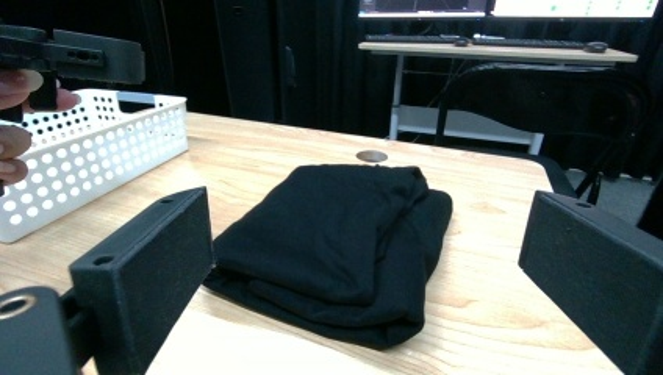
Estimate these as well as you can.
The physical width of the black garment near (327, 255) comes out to 6.6 inches.
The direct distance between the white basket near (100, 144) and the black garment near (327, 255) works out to 12.2 inches.
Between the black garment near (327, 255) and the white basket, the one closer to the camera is the black garment.
